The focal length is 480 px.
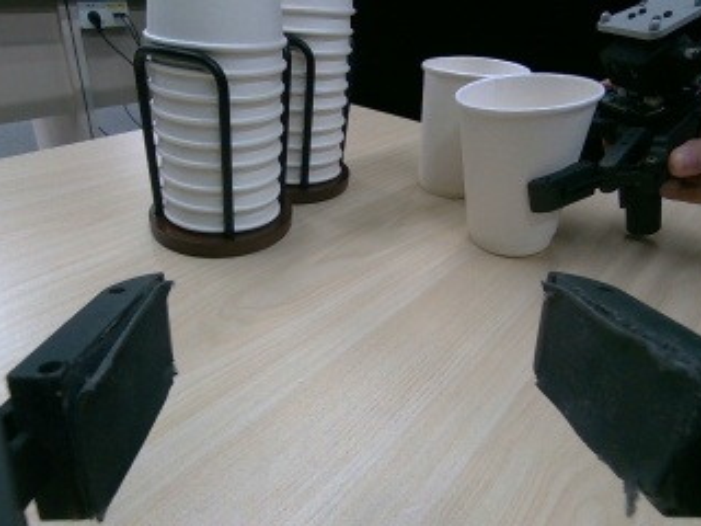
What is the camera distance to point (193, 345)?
246mm

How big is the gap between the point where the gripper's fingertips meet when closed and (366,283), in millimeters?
196

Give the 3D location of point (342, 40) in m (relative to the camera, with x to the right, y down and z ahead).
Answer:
(-0.006, -0.166, 0.354)

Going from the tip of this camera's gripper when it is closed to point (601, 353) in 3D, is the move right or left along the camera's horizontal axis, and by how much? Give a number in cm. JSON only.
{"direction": "right", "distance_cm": 4.0}

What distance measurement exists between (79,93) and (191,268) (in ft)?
4.329

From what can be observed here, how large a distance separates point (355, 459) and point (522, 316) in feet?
0.488

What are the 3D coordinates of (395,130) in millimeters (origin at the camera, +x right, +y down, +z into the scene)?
(54, -163, 590)

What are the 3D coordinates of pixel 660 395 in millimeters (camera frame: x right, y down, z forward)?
(44, 19, 70)

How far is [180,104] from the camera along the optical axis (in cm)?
27.6

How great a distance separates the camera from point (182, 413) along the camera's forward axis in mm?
210

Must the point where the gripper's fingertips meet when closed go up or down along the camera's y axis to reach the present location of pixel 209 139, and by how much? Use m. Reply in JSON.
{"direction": "up", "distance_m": 0.083}

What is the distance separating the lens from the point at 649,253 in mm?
380

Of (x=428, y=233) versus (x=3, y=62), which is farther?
(x=3, y=62)

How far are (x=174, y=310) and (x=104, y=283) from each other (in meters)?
0.053

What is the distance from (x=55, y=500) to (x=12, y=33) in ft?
4.890

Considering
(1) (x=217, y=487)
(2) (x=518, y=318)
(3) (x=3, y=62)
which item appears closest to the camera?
(1) (x=217, y=487)

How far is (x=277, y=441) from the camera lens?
0.667 ft

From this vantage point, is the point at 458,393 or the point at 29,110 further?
the point at 29,110

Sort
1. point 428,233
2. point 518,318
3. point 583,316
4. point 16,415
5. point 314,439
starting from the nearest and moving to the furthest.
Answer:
point 16,415, point 583,316, point 314,439, point 518,318, point 428,233

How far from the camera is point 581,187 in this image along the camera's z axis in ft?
1.028

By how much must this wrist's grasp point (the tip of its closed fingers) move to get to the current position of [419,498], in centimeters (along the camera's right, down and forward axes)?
(2.5, 8.5, 7.5)

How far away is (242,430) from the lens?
20.6 cm

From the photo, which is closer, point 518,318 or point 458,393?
point 458,393

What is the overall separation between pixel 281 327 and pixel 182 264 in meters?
0.091

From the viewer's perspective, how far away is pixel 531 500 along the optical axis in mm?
194

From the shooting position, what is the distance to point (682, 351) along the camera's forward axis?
0.070 meters

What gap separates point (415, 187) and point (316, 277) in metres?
0.180
